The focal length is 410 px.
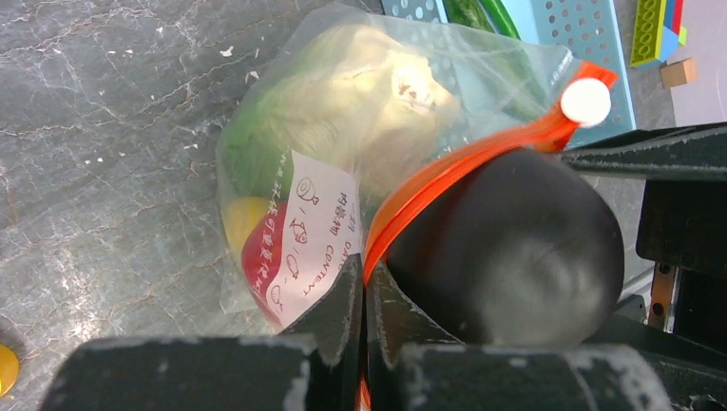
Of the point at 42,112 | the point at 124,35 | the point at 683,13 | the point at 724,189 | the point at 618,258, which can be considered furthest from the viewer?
the point at 683,13

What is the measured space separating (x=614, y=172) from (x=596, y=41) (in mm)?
330

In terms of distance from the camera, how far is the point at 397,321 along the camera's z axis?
0.087 meters

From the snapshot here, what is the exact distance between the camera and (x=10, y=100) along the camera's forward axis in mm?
257

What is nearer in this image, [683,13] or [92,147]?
[92,147]

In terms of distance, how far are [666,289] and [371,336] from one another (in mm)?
172

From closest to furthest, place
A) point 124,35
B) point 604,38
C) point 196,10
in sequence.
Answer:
1. point 124,35
2. point 196,10
3. point 604,38

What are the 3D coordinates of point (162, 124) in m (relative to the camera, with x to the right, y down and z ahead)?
(-0.142, -0.057, 0.293)

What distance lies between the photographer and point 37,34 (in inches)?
10.36

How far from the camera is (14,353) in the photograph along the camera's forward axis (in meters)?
0.256

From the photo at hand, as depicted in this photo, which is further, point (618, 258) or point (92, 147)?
point (92, 147)

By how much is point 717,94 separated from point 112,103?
2.393 feet

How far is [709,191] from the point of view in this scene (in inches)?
6.43

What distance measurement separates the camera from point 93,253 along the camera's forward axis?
27.4 centimetres

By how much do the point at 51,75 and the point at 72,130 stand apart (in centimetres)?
3.6

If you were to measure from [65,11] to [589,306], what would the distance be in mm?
337

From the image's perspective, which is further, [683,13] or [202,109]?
[683,13]

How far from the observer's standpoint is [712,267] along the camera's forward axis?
15.9cm

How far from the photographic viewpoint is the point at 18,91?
25.9cm

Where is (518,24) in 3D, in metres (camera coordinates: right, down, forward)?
(0.168, -0.196, 0.443)

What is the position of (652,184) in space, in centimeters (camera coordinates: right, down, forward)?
(13.5, -1.0, 18.8)

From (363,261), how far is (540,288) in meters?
0.053

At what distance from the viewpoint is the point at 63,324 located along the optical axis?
267 millimetres
